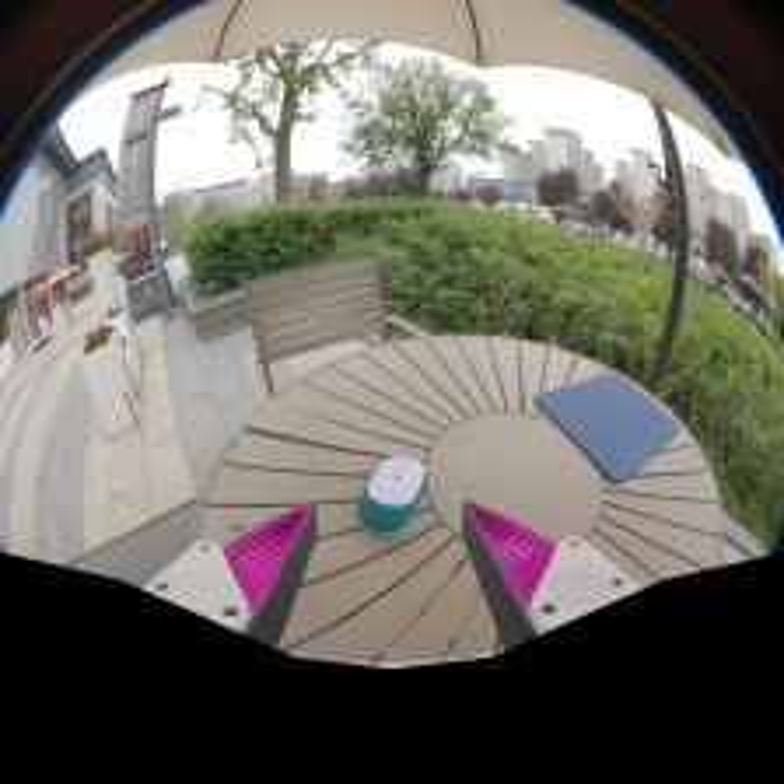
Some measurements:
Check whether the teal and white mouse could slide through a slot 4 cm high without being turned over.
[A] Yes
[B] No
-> [A]
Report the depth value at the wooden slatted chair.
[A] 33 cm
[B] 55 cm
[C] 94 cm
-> [C]
